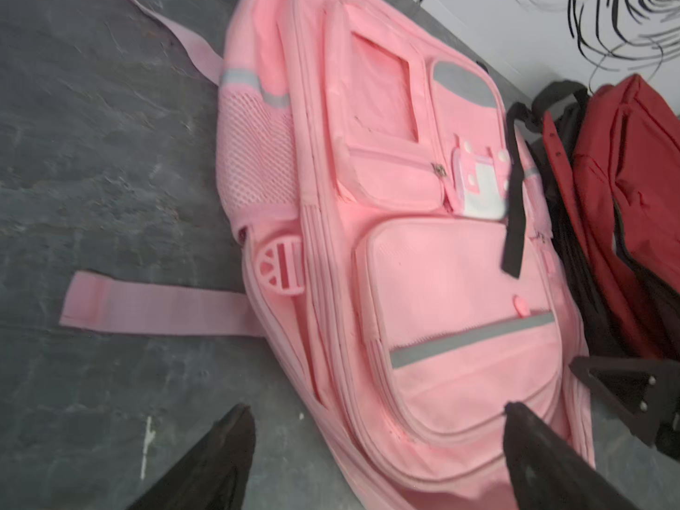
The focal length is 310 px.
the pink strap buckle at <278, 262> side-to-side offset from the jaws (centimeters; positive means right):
-6
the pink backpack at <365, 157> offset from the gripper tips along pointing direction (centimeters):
16
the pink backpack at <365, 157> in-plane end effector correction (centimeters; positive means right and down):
[-1, -4]
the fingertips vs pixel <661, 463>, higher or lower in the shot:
higher
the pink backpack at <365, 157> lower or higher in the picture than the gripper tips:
higher
